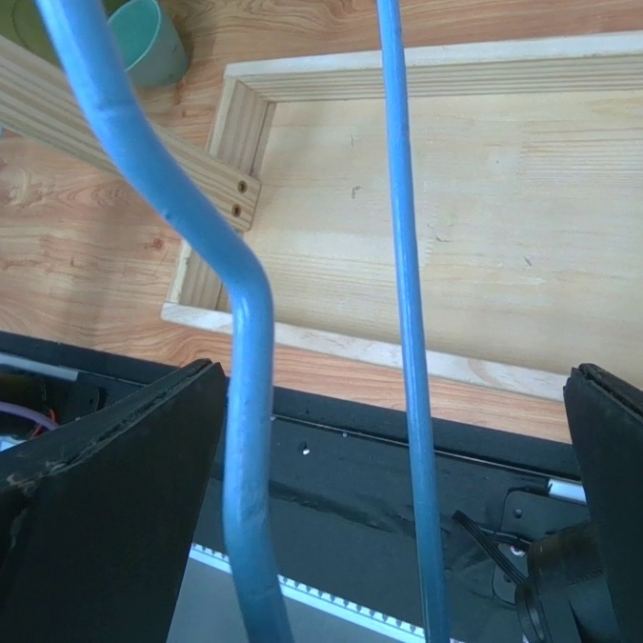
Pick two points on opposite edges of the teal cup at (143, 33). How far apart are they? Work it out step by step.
True size ≈ 9.1 cm
Edge pixels: (129, 1), (166, 85)
Size in pixels = √((166 - 129)² + (85 - 1)²) = 92 px
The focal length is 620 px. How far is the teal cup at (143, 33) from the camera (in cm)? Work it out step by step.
Distance = focal length × true size / size in pixels = 620 × 9.1 / 92 = 61.3 cm
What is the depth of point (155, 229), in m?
0.63
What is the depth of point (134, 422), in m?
0.10
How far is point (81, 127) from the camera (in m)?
0.41
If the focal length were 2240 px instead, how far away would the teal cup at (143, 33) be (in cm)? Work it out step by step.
Distance = focal length × true size / size in pixels = 2240 × 9.1 / 92 = 221.6 cm
